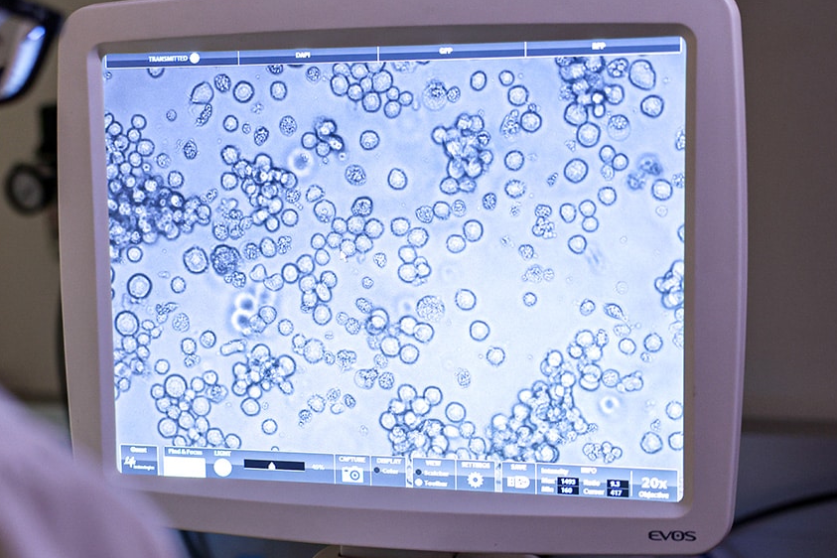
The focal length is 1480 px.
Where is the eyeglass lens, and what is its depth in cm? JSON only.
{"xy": [15, 57], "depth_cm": 64.0}
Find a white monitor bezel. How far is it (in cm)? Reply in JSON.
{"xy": [433, 23], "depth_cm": 75.0}
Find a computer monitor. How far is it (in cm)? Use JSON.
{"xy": [411, 261], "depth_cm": 76.8}
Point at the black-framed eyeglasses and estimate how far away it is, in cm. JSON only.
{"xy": [7, 21], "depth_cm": 60.2}
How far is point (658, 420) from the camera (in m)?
0.748
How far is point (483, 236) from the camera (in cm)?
75.7
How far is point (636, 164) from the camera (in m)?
0.736
